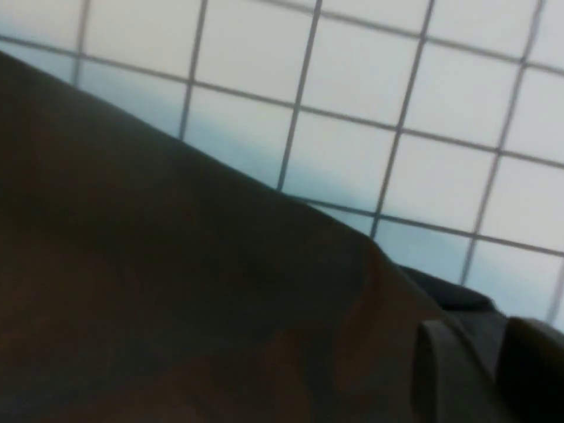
Find out if point [427, 201] is farther than 10 centimetres from the camera
True or false?
=> true
So how far away from us is point [372, 183] in this picture? Give it in centimetres. Say it as you would aloud.
=> twenty-four centimetres
Compute the depth of point [128, 232] in camera coordinates. Give it in centimetres. Say it as you would aloud.
=> twenty-three centimetres
camera to point [295, 259] distance pls
Give it in centimetres. Say it as you would aloud.
=> twenty-three centimetres
How far does the camera sit from point [89, 154]? Give it in centimetres. Say it as you would aloud.
=> twenty-two centimetres
